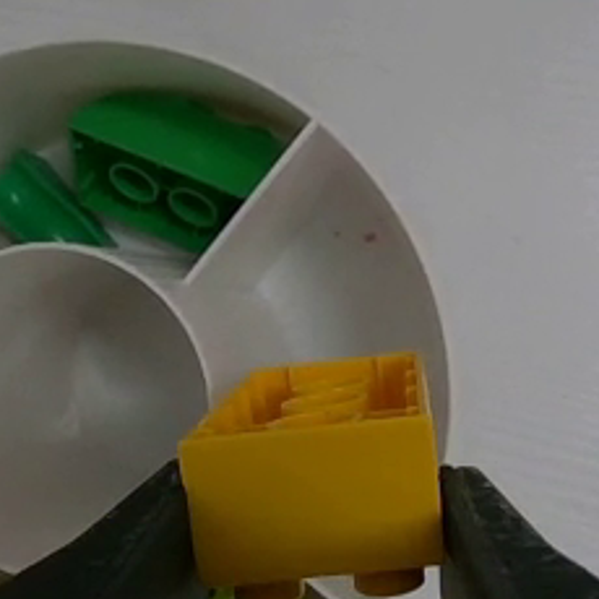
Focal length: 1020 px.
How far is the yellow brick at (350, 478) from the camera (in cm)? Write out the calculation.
Actual size ≈ 3.1 cm
Opposite edges: (188, 497), (439, 468)
Size in the image = √((439 − 188)² + (497 − 468)²) = 253 px
Depth = focal length × actual size / size in the image = 1020 × 3.1 / 253 = 12.5 cm
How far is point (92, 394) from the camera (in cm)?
28.2
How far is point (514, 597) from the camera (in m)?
0.092
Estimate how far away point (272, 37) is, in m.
0.295
